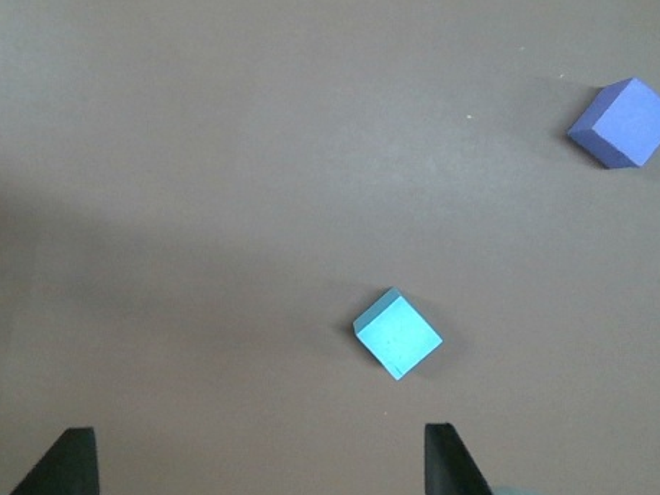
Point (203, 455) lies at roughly 61.7 cm from the camera.
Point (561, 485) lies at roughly 62.3 cm from the camera.
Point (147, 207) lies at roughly 59.0 cm from the camera.
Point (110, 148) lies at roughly 58.3 cm from the camera.
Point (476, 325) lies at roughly 60.5 cm from the camera.
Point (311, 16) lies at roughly 57.2 cm from the camera.
